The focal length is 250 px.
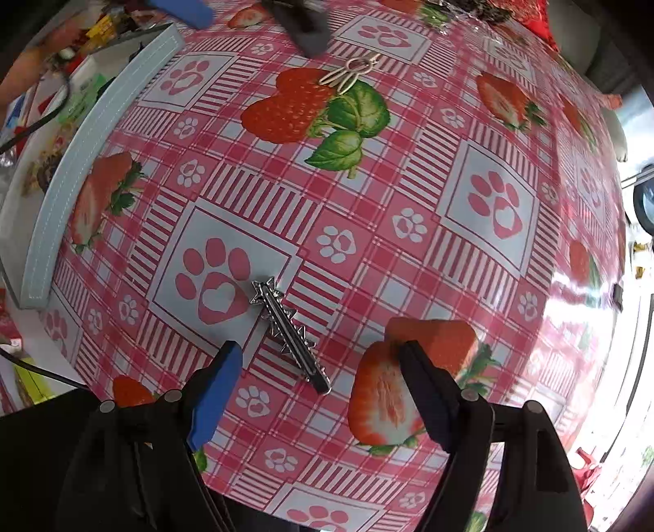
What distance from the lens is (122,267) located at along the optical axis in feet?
0.415

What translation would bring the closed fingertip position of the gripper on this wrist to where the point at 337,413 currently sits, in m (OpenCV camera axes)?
(0.008, 0.034, -0.011)

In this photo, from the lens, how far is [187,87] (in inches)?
5.23

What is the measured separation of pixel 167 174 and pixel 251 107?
7.0 cm

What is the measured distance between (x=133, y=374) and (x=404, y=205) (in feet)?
0.637

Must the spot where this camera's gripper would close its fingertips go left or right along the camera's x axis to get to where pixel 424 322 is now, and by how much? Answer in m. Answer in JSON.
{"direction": "right", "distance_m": 0.053}

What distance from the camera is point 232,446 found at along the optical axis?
0.387ft

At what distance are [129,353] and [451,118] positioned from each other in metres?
0.266

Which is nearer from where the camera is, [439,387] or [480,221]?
[439,387]

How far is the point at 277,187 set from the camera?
127mm

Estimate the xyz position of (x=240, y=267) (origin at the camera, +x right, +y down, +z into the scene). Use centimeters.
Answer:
(-4.1, -0.6, 12.5)

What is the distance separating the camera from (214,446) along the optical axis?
118 millimetres

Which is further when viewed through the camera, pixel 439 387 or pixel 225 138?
pixel 225 138

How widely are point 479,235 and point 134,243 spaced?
8.29 inches

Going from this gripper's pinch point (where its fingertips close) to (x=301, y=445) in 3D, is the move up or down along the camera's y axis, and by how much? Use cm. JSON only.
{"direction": "down", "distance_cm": 5.5}

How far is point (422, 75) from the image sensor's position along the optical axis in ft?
0.435

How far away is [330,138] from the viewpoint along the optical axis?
5.05 inches

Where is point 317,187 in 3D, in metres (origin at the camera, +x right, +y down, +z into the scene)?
(-0.001, -0.048, 0.127)

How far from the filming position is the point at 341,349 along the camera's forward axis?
0.122 meters

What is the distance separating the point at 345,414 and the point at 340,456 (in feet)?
0.095

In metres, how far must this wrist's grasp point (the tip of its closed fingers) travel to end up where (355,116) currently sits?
0.137

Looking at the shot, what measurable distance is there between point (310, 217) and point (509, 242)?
0.124 meters

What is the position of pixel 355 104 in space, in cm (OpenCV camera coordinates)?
(2.2, -11.0, 13.0)

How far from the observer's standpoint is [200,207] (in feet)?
0.417
